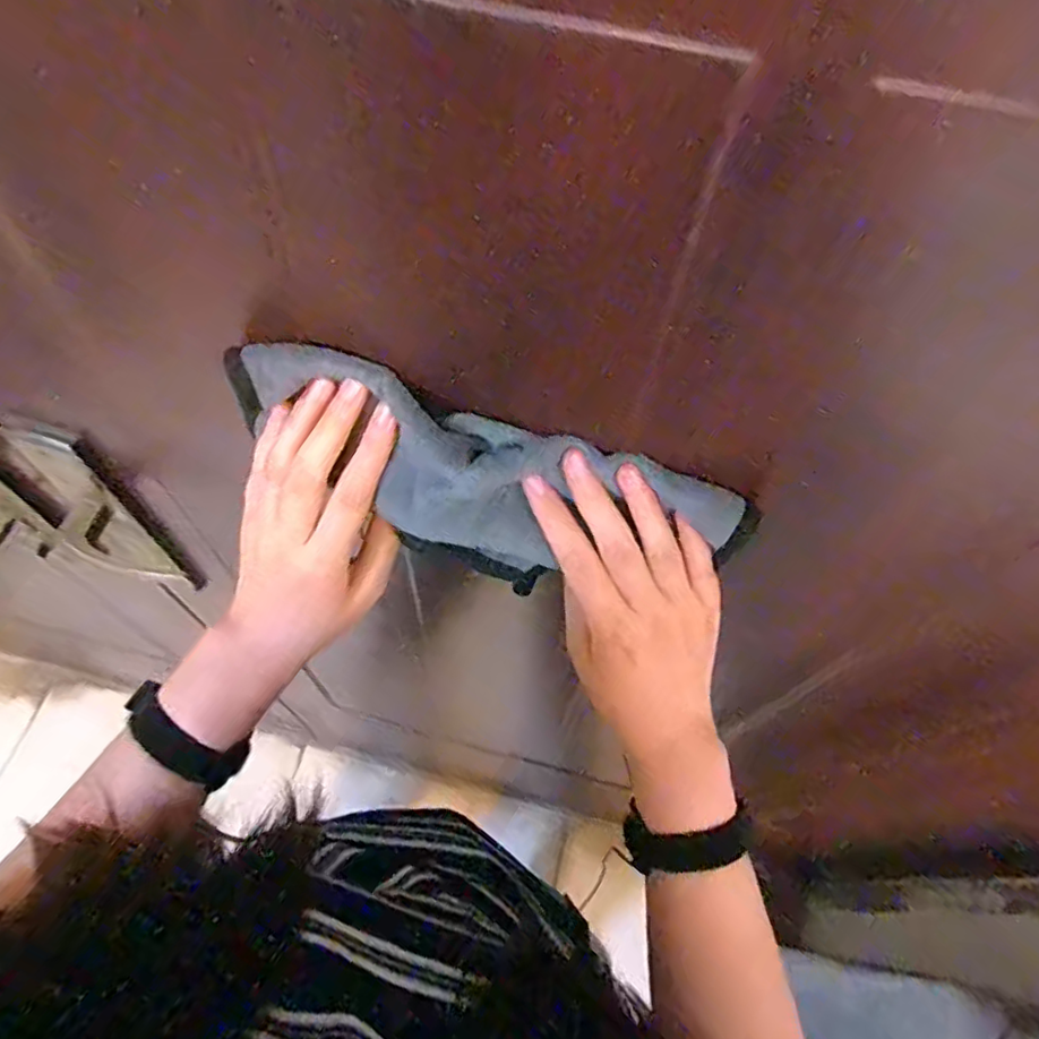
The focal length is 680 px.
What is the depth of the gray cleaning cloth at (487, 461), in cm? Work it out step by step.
Edge pixels: (222, 366), (739, 546)
True span ≈ 28.6 cm
Span in pixels = √((739 - 222)² + (546 - 366)²) = 547 px
Depth = focal length · true span / span in pixels = 680 · 28.6 / 547 = 35.6 cm
